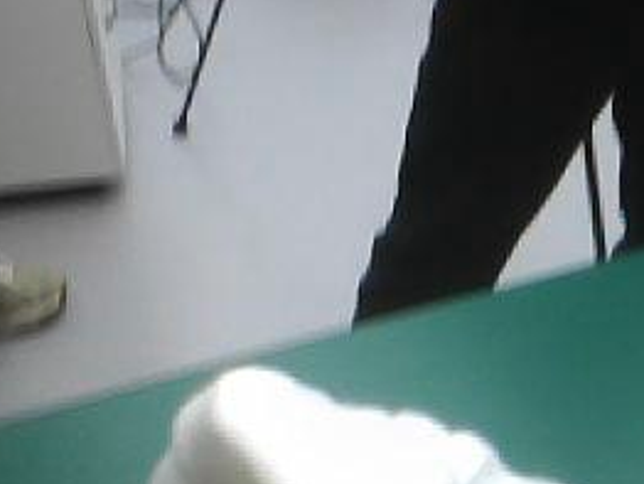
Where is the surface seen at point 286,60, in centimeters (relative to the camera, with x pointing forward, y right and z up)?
(256.5, -7.4, 38.1)

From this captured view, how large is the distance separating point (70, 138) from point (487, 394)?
1.512 meters

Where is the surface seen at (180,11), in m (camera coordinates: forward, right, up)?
(2.697, -0.307, 0.505)

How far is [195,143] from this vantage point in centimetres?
236.9

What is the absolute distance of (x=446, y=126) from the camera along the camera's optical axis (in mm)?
1344

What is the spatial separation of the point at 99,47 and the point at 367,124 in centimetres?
56.9

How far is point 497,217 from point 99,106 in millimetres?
946

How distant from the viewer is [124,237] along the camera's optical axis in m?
2.170

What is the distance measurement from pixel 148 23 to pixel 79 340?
95.0 cm

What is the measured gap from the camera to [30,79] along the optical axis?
6.792 ft

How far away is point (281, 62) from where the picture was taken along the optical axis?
8.418 ft

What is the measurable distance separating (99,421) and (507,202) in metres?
0.730

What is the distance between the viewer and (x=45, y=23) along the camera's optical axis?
6.606 feet

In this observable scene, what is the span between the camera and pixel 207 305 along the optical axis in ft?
6.666

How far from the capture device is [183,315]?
6.613 ft

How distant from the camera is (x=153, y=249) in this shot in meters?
2.144

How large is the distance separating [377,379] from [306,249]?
4.405 ft

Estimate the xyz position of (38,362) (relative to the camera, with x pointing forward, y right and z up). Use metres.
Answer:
(1.957, -0.450, -0.193)
